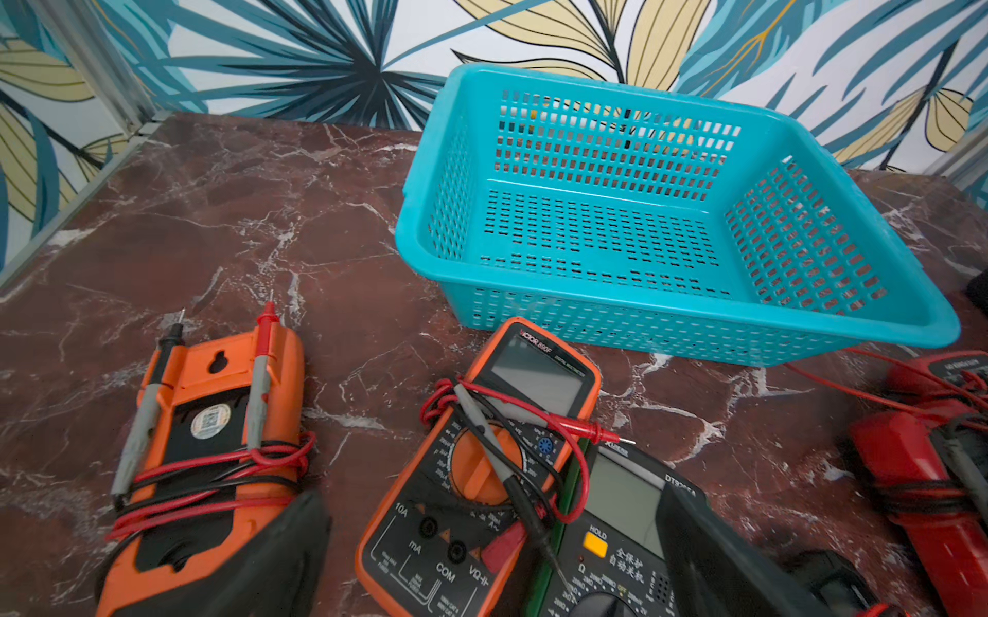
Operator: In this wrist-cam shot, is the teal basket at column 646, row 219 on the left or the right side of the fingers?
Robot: Right!
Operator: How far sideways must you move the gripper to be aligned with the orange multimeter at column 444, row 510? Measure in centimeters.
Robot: Just about 2.7cm left.
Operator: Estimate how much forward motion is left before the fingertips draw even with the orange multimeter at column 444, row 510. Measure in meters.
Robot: The orange multimeter at column 444, row 510: 0.060m.
